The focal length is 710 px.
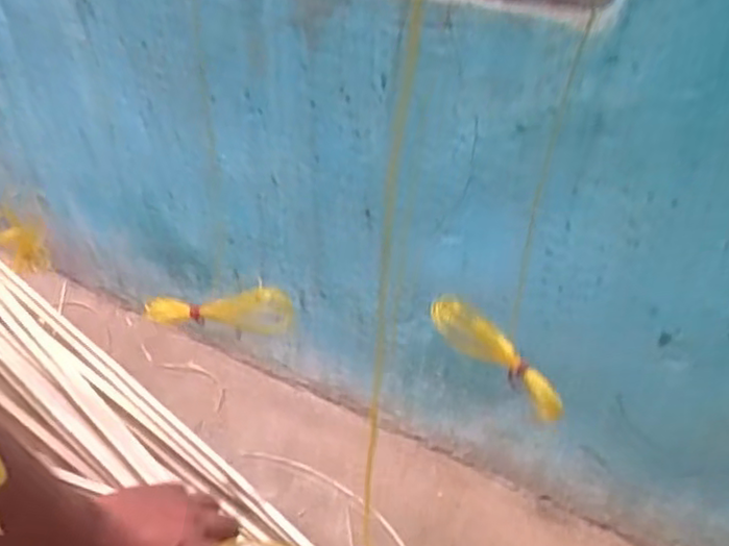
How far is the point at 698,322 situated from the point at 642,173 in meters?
0.157

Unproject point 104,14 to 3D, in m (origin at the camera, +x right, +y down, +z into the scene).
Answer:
(-0.283, -0.282, 0.765)

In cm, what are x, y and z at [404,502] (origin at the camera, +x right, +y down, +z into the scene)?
(5.0, 29.5, 91.1)

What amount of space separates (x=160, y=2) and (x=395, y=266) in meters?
0.372

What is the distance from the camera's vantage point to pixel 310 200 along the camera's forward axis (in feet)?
2.687

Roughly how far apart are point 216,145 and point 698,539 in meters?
0.715

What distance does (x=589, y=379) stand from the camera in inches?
30.59

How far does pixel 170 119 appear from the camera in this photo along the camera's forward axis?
832mm

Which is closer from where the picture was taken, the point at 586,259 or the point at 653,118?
the point at 653,118

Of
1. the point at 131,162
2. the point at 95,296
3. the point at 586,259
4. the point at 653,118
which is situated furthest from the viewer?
the point at 95,296

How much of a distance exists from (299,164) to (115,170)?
11.84 inches

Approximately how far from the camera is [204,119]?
31.77 inches

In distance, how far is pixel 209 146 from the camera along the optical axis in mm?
834

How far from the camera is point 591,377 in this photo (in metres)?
0.773

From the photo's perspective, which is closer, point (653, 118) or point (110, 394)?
point (653, 118)

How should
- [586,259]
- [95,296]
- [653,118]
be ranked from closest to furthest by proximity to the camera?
[653,118]
[586,259]
[95,296]

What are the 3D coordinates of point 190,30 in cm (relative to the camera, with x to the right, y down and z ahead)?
(-18.0, -25.0, 72.6)

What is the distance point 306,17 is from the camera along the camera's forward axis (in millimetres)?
671

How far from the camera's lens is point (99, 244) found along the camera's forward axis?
1.081 m

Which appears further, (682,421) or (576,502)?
(576,502)

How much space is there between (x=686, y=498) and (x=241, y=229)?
599 mm

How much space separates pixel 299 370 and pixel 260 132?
368 millimetres

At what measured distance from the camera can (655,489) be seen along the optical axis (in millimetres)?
794
